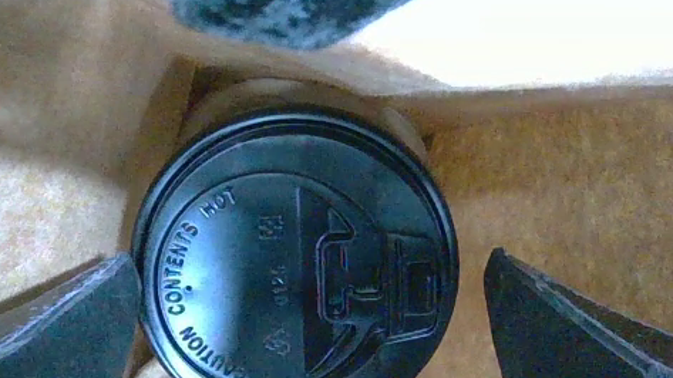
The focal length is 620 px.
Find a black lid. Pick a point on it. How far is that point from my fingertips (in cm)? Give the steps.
Where the fingertips would meet: at (310, 268), depth ≈ 15.0 cm
Black lid: at (296, 247), depth ≈ 14.4 cm
Ahead = object depth - fingertip depth = 14.4 - 15.0 = -0.6 cm
Right of the fingertips ≈ -0.3 cm
Down from the fingertips ≈ -0.5 cm
Total distance = √(ahead² + right² + down²) = √((-0.6)² + (-0.3)² + (-0.5)²) = 0.8 cm
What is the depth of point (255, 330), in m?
0.146
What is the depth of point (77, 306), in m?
0.111
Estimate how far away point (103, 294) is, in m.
0.125
